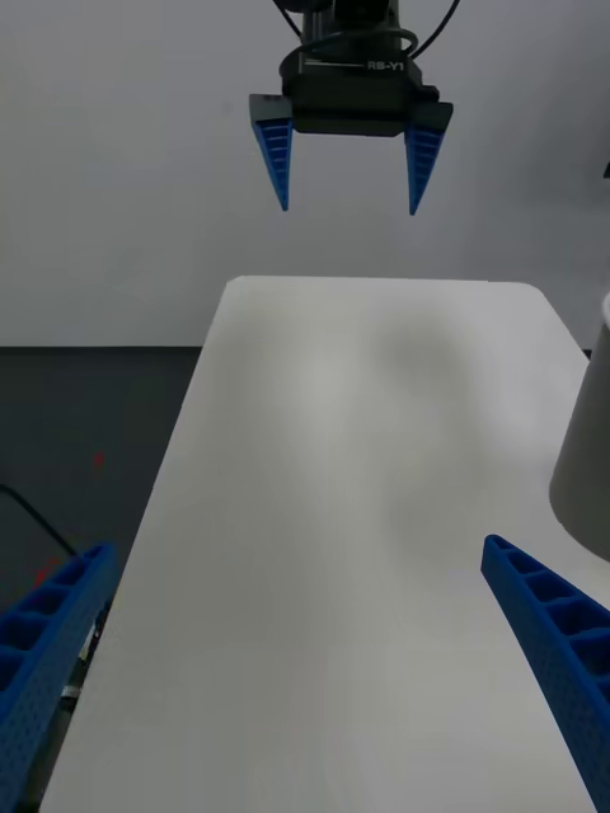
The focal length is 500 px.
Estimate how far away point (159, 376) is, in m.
1.972
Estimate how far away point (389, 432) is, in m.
0.644
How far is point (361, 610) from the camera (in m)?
0.457
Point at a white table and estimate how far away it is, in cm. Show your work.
Pixel: (356, 510)
Edges: (135, 544), (587, 544)
Apparent span = 587 - 135 = 452 px
Actual span: about 46.1 cm
Distance = focal length * actual span / apparent span = 500 * 46.1 / 452 = 51.0 cm
